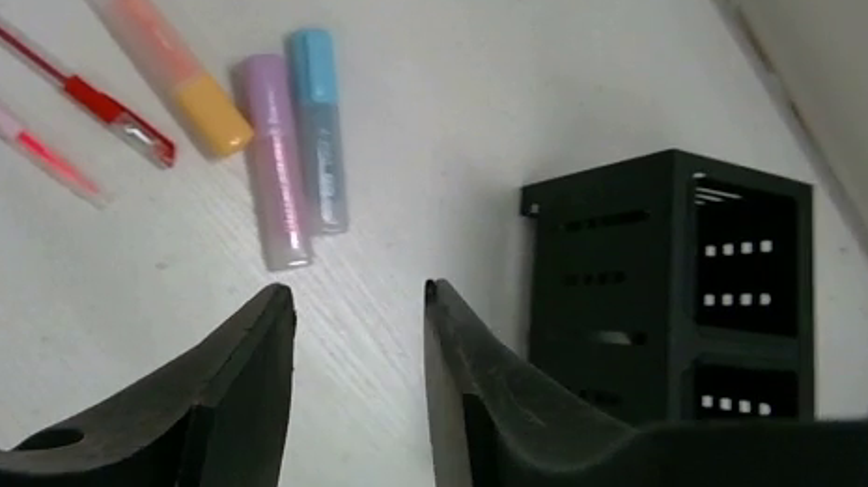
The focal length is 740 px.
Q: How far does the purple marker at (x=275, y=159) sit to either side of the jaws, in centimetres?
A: 5cm left
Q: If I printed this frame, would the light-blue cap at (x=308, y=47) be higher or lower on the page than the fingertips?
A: higher
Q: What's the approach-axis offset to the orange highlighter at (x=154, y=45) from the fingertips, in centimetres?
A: 22cm
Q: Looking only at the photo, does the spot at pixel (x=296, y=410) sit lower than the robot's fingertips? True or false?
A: true
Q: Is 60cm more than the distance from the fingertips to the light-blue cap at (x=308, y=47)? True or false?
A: true
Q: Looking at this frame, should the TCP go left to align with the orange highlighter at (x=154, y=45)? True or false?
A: true
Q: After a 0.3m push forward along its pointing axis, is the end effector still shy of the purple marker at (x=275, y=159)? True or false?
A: false
